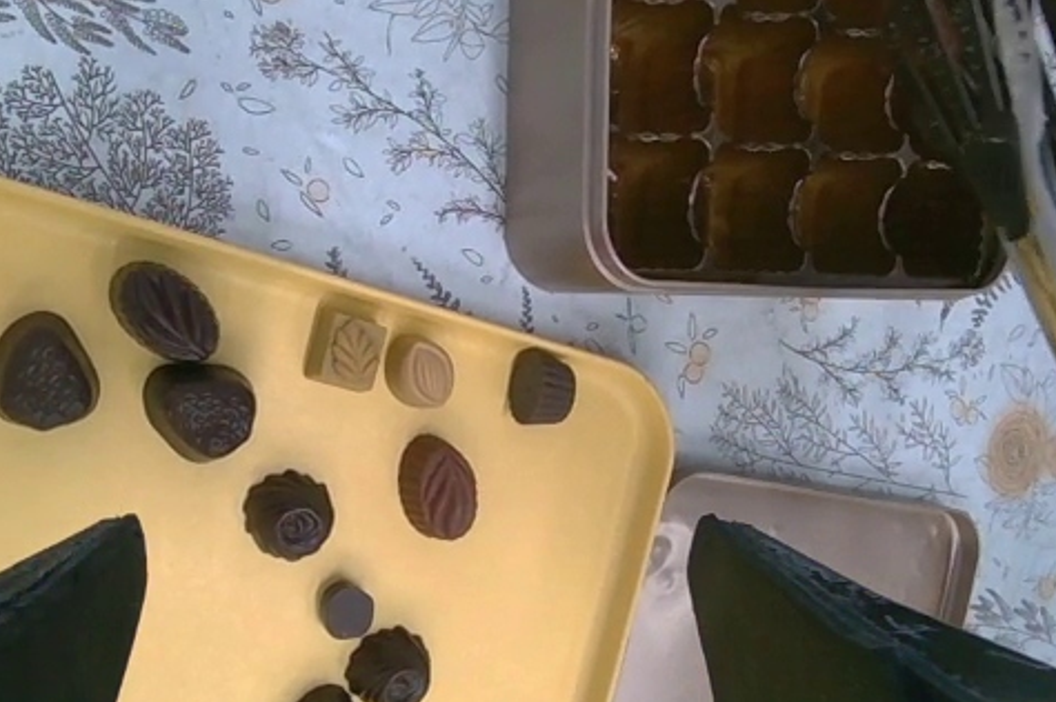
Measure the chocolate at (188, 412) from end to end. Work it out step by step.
True size: about 3.2 cm
Endpoints: (145, 412), (254, 412)
Size in the image = 254 - 145 = 109 px
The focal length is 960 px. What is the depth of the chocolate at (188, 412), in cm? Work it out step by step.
Distance from the camera = focal length * true size / size in the image = 960 * 3.2 / 109 = 28.2 cm
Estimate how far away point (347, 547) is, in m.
0.33
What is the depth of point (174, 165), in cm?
29.0
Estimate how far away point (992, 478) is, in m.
0.45
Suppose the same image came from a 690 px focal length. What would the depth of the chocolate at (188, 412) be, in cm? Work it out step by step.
Distance from the camera = focal length * true size / size in the image = 690 * 3.2 / 109 = 20.3 cm
